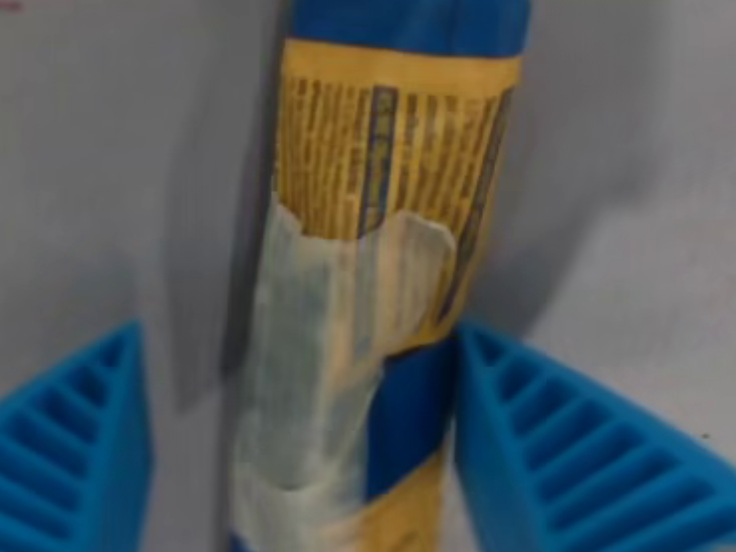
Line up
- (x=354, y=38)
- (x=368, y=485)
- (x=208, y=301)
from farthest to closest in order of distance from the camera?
(x=208, y=301) > (x=368, y=485) > (x=354, y=38)

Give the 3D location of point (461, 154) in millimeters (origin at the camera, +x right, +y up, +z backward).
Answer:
(12, 16, -159)

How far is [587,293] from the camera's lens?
202 millimetres

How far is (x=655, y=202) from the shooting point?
197 millimetres

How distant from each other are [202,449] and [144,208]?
0.045 m

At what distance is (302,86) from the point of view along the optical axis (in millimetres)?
163

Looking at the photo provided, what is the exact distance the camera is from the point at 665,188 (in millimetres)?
197

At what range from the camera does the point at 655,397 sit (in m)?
0.210

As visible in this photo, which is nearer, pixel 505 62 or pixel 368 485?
pixel 505 62

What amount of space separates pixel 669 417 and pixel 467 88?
8.4cm

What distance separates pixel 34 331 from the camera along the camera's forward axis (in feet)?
0.657

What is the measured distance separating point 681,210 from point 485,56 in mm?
59

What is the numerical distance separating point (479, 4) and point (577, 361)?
76 mm

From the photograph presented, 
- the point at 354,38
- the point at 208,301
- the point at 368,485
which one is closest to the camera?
the point at 354,38

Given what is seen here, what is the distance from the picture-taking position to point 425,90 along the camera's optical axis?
154 mm

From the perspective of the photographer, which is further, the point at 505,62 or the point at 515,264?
the point at 515,264

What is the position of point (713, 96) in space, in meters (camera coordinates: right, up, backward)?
(0.053, 0.027, -0.192)

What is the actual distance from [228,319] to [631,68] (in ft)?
0.246

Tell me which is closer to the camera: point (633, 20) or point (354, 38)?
point (354, 38)

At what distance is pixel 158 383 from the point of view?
204 millimetres

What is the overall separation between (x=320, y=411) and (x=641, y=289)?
63 millimetres

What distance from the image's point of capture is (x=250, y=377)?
183 millimetres

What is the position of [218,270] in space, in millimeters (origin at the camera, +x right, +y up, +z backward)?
(-25, 1, -198)
